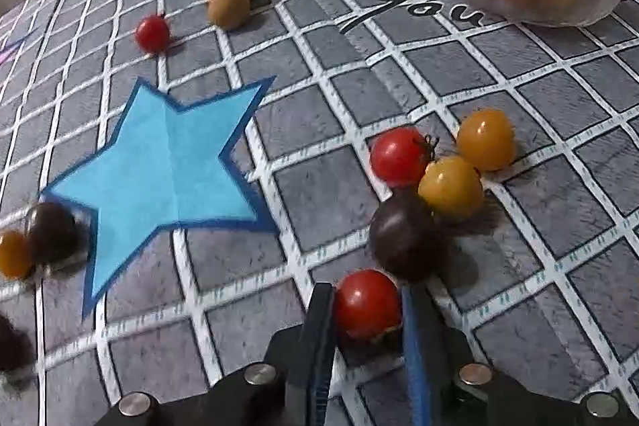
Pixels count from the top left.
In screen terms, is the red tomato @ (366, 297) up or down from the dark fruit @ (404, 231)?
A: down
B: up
A
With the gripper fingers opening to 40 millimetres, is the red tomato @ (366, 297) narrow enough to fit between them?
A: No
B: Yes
B
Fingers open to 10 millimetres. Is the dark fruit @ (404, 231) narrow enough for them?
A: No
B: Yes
A
